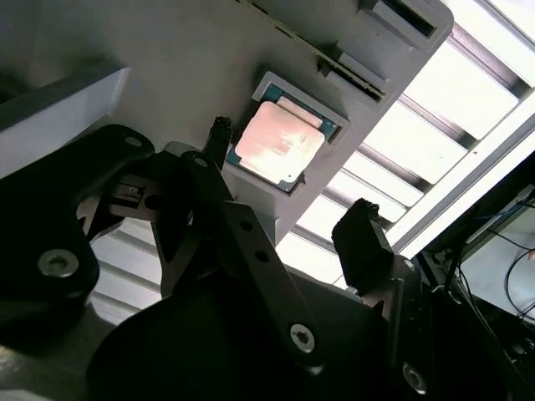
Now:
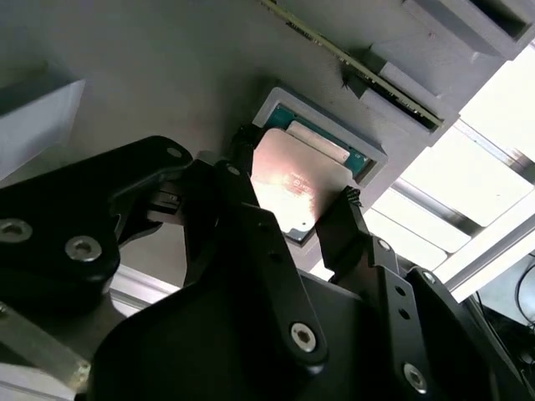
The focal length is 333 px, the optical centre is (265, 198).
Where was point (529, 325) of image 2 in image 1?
[519, 315]
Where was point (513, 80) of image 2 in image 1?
[442, 68]
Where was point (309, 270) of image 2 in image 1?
[297, 219]
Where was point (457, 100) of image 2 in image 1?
[401, 82]
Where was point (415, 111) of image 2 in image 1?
[364, 87]
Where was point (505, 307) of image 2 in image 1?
[495, 297]
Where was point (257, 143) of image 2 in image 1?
[254, 113]
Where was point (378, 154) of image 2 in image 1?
[344, 122]
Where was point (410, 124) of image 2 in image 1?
[363, 97]
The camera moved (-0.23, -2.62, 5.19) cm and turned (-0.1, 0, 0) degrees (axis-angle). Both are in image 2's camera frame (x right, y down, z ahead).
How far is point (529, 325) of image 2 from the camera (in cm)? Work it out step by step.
Same point in image 1: (519, 315)
Lens distortion: small
With the camera's turn undone = (519, 315) rotated by (0.1, 0, 0) degrees = (519, 314)
Shift in y = 314 - 325 = -11 px
Pixels from centre = 314 - 198 = 116 px
Depth = (focal length * move down - pixels from centre * move ahead) / shift = (333 * (-2.62) - 116 * 5.19) / (-11) = (-872.46 - 602.04) / (-11) = -1474.5 / (-11) = 134.0 cm
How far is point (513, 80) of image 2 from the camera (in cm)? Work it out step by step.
Same point in image 1: (442, 68)
Lens distortion: small
With the camera's turn undone = (442, 68) rotated by (0.1, 0, 0) degrees = (442, 67)
Shift in x = 442 - 513 = -71 px
Pixels from centre = 442 - 265 = 177 px
Depth = (focal length * move right - pixels from centre * move ahead) / shift = (333 * (-0.23) - 177 * 5.19) / (-71) = (-76.59 - 918.63) / (-71) = -995.22 / (-71) = 14.0 cm
